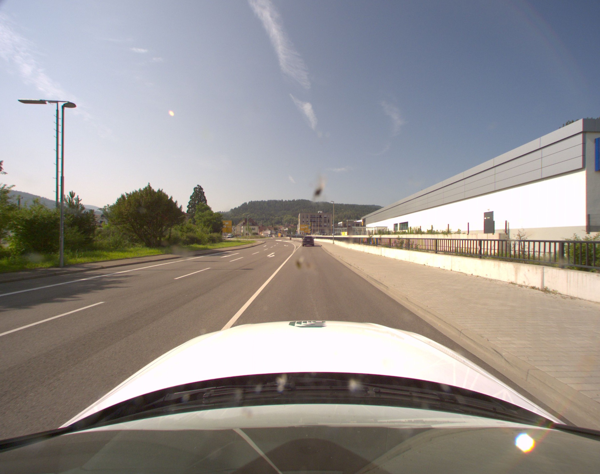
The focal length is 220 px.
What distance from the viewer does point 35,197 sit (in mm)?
15951

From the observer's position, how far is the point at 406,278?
24.7 feet

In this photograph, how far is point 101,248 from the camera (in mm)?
18207

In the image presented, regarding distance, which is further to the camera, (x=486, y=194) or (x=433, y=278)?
(x=486, y=194)

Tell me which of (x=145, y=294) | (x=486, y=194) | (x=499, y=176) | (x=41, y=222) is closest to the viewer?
(x=145, y=294)

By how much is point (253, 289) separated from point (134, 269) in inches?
349

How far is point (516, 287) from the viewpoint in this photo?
20.0ft

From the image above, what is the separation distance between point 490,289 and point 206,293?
7.54m

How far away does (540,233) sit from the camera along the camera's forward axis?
16.4 m

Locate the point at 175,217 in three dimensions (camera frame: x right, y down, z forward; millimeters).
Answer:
(-13266, -1879, 23198)

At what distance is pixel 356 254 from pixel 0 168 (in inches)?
797

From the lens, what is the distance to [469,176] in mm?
23780

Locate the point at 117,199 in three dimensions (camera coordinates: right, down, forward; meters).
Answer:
(-17.05, -3.30, 20.53)

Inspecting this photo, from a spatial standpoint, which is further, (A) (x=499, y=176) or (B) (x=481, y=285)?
(A) (x=499, y=176)

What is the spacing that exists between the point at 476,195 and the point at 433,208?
8919mm

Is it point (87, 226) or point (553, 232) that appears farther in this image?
point (87, 226)

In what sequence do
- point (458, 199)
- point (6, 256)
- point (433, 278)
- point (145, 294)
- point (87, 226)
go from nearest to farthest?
point (145, 294) → point (433, 278) → point (6, 256) → point (87, 226) → point (458, 199)

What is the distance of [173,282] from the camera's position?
7.94m

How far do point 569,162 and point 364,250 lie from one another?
14294mm

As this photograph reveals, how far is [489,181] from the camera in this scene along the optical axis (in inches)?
834

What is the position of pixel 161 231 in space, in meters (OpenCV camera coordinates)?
(-14.39, -0.44, 22.67)

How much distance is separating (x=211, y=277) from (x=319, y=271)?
450 centimetres

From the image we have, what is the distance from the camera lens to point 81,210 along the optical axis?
17333 mm
